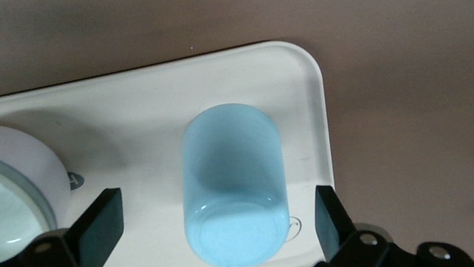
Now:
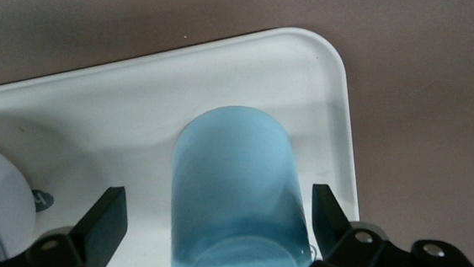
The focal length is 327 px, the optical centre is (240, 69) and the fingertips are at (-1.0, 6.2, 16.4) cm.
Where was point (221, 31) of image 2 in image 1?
[221, 43]
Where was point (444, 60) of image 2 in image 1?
[405, 65]
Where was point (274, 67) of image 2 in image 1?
[264, 72]
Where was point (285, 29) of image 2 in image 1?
[273, 42]
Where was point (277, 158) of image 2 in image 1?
[265, 145]
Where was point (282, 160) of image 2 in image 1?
[270, 146]
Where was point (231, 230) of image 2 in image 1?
[228, 198]
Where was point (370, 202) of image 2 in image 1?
[345, 181]
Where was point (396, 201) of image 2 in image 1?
[367, 181]
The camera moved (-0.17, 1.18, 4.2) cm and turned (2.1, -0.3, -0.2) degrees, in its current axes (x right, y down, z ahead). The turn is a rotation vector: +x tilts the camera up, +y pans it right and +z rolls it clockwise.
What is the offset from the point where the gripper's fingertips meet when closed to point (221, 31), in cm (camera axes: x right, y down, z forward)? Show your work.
Match in image 1: (221, 43)
Lens distortion: small
Without the rotation = (221, 43) rotated by (-2.1, 0.3, 0.2) degrees = (223, 55)
Disparity in y = 55 - 31 = 24 px
Pixels from centre = 55 - 69 = -14 px
Depth = (focal length × move down - pixels from centre × move ahead) / disparity = (327 × 1.18 - (-14) × 4.2) / 24 = (385.86 - (-58.8)) / 24 = 444.66 / 24 = 18.5 cm
Right of the camera = (x - centre x) × depth / focal length = (221 - 240) × 18.5 / 327 = -1.1 cm
Down from the camera = (y - centre y) × depth / focal length = (31 - 69) × 18.5 / 327 = -2.1 cm
Offset = (right, down, depth) - fingertips = (-1.1, -2.1, 18.5) - (-1.0, 6.2, 16.4) = (-0.1, -8.3, 2.1) cm
Between the fingers? no
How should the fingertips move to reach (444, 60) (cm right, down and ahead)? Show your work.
Match in image 1: (405, 65)
Lens distortion: small
Without the rotation = (405, 65) rotated by (-2.1, 0.3, 0.2) degrees = (407, 78)
Disparity in x = 407 - 444 = -37 px
Pixels from centre = 407 - 240 = 167 px
Depth = (focal length × move right - pixels from centre × move ahead) / disparity = (327 × (-0.17) - 167 × 4.2) / (-37) = (-55.59 - 701.4) / (-37) = -756.99 / (-37) = 20.5 cm
Right of the camera = (x - centre x) × depth / focal length = (444 - 240) × 20.5 / 327 = 12.8 cm
Down from the camera = (y - centre y) × depth / focal length = (60 - 69) × 20.5 / 327 = -0.6 cm
Offset = (right, down, depth) - fingertips = (12.8, -0.6, 20.5) - (-1.0, 6.2, 16.4) = (13.8, -6.8, 4.1) cm
Between the fingers? no
